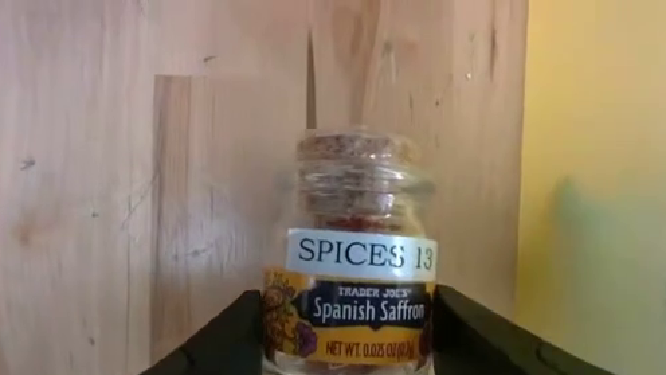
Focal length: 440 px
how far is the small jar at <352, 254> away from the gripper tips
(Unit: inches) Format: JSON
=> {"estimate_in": 1.1}
